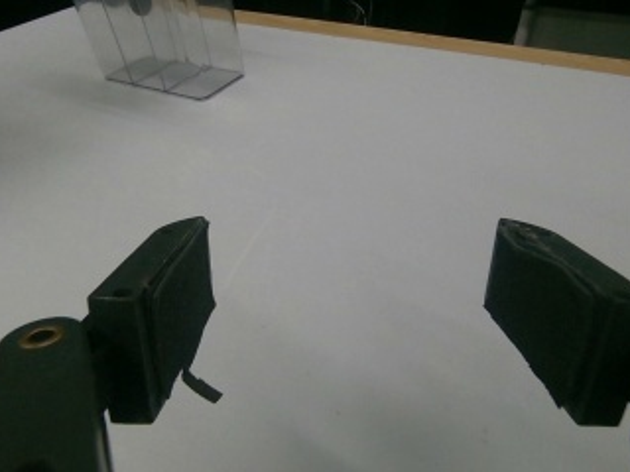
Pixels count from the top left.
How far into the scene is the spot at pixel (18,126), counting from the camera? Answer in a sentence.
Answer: The camera is separated from the spot at pixel (18,126) by 33.3 centimeters.
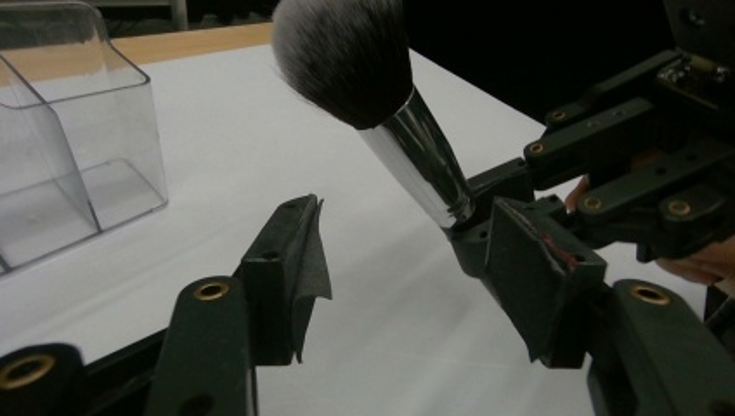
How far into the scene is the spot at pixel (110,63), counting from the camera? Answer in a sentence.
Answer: The camera is separated from the spot at pixel (110,63) by 20.2 centimeters.
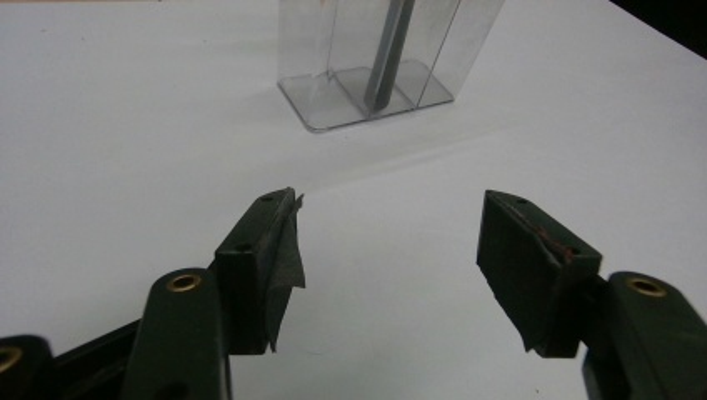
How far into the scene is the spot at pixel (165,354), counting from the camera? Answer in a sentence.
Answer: The camera is separated from the spot at pixel (165,354) by 5.2 centimeters.
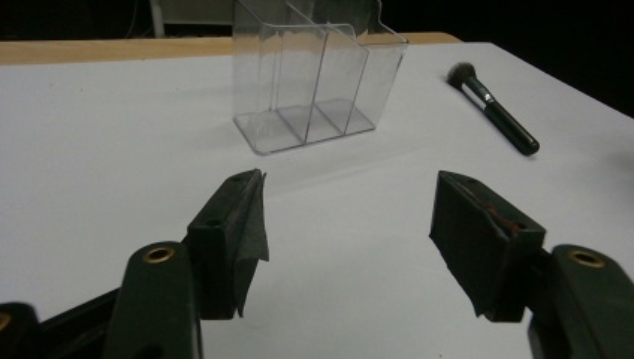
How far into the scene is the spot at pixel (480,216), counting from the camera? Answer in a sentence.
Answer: The camera is separated from the spot at pixel (480,216) by 7.7 centimeters.
